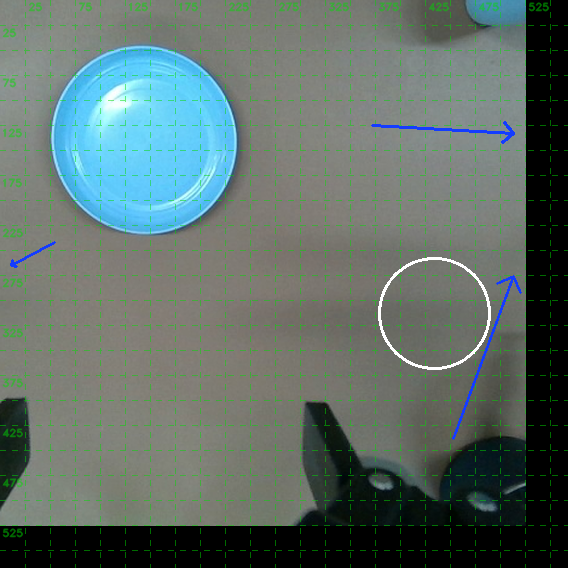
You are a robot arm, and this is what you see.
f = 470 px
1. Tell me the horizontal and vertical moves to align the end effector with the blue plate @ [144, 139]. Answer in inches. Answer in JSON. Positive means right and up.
{"right_in": -1.9, "up_in": 5.2}
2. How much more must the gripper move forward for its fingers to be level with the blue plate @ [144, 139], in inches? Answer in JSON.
{"value_in": 14.8}
